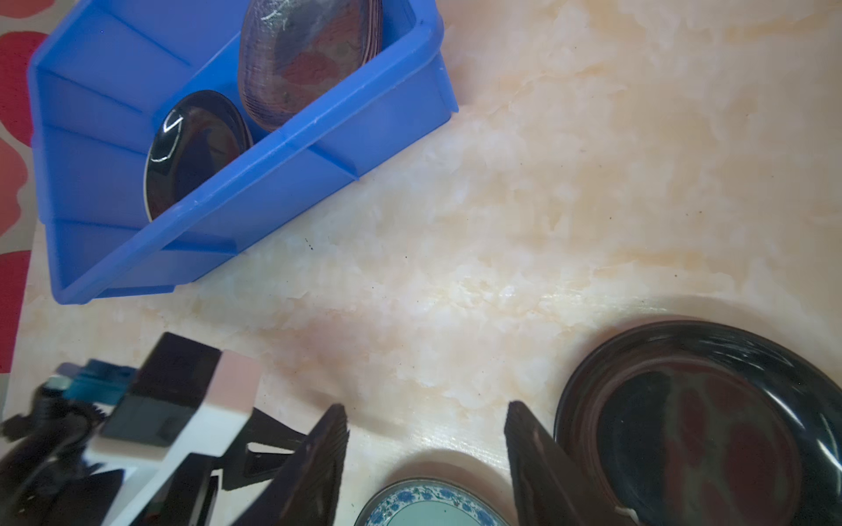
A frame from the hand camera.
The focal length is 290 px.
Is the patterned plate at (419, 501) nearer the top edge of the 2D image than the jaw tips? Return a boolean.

False.

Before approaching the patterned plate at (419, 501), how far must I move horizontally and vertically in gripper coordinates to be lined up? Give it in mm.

You'd move 3 millimetres left and 173 millimetres down.

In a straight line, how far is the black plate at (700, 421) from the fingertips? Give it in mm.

190 millimetres, roughly.

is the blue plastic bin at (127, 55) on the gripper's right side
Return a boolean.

false

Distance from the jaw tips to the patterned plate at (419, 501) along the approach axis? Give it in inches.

2.3 inches in the pointing direction.

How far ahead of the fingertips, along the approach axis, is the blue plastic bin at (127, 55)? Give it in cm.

About 29.2 centimetres along the axis.

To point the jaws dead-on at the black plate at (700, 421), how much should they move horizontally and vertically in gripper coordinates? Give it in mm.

Move the gripper 166 millimetres right and 77 millimetres down.

